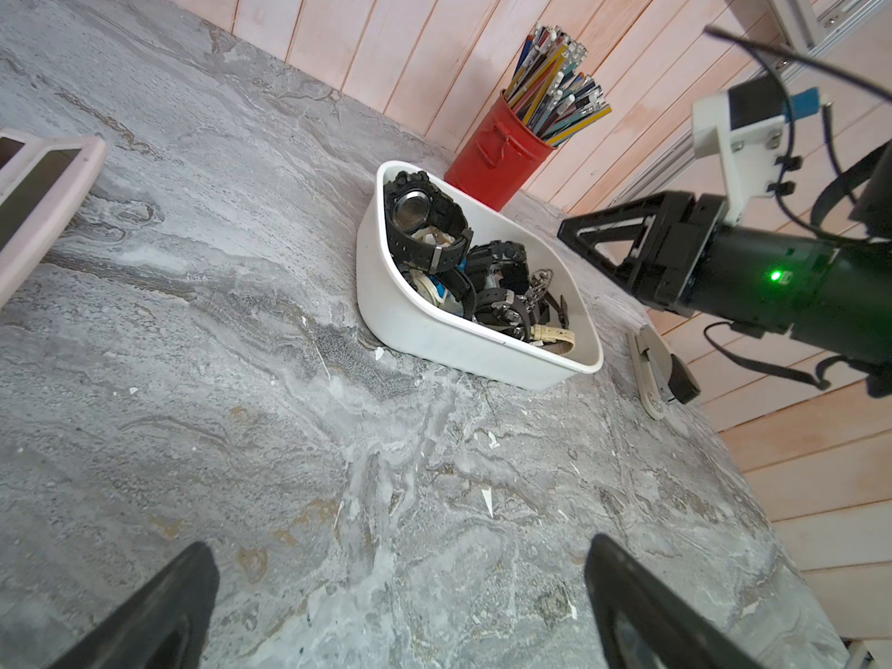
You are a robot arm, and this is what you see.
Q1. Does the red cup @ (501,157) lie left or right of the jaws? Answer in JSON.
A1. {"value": "right"}

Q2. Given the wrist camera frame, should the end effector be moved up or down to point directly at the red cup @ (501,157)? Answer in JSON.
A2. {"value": "up"}

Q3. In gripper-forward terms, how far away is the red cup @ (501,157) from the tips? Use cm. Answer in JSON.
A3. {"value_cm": 42.0}

